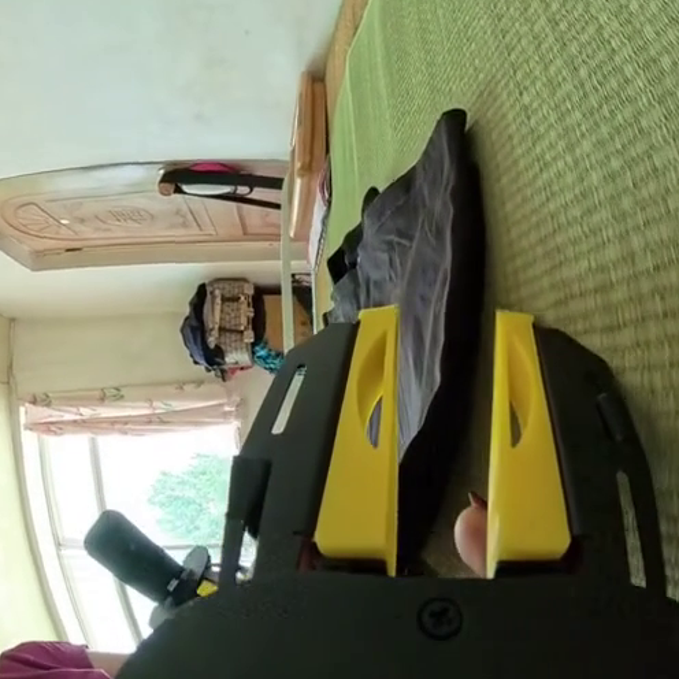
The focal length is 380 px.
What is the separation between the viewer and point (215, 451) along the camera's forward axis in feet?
10.723

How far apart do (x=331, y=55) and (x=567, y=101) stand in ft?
2.893

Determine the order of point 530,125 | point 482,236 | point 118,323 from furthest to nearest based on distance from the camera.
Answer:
1. point 118,323
2. point 482,236
3. point 530,125

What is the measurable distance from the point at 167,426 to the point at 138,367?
0.532m

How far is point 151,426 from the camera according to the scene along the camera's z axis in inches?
119.68

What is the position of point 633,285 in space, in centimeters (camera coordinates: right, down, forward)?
(9.1, -1.7, 9.6)

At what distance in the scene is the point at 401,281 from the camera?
30.2 centimetres

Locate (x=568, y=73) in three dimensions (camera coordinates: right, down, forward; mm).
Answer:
(85, -108, 112)

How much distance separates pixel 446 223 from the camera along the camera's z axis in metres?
0.194

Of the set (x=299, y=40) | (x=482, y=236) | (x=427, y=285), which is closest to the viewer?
(x=482, y=236)

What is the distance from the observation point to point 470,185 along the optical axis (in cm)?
18.6

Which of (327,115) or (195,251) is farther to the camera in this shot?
(195,251)

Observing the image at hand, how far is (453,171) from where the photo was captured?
0.616ft

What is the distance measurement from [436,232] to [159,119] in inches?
47.81

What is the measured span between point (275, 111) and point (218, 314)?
155.9 centimetres

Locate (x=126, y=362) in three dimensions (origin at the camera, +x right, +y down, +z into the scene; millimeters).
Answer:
(-1811, 197, 3100)

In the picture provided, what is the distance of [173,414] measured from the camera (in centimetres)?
308.9

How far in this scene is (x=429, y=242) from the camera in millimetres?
229

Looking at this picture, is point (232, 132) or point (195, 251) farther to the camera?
point (195, 251)

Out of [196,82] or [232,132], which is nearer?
[196,82]

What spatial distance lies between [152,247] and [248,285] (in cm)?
65.3

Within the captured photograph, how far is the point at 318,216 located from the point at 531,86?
798 millimetres

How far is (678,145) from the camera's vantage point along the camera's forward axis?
72 millimetres
